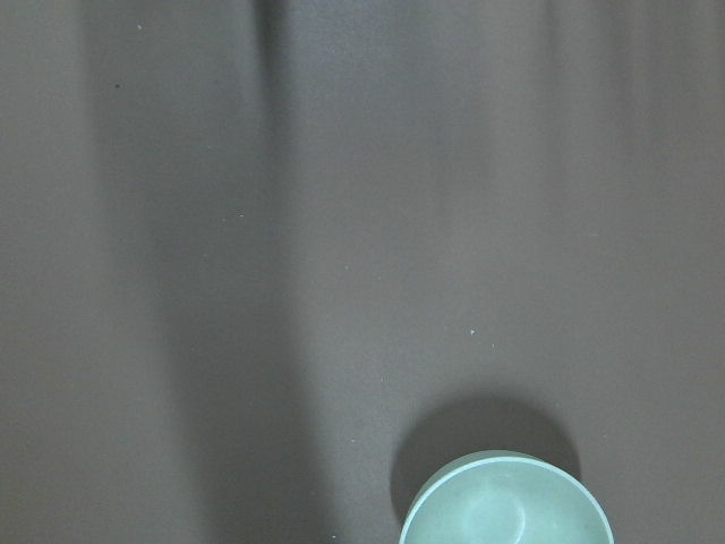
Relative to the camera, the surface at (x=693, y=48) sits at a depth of 363 mm.
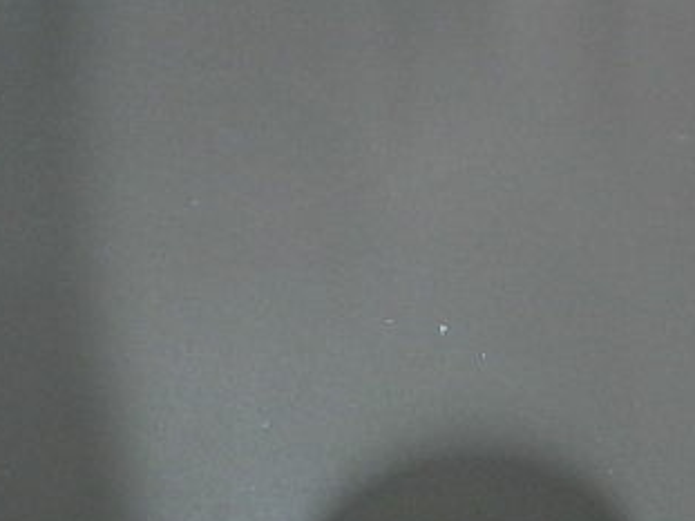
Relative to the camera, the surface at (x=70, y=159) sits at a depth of 360 mm.
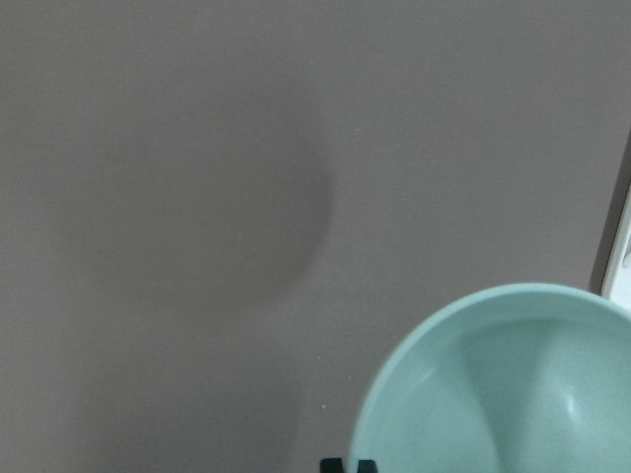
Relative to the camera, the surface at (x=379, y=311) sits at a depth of 296 mm.
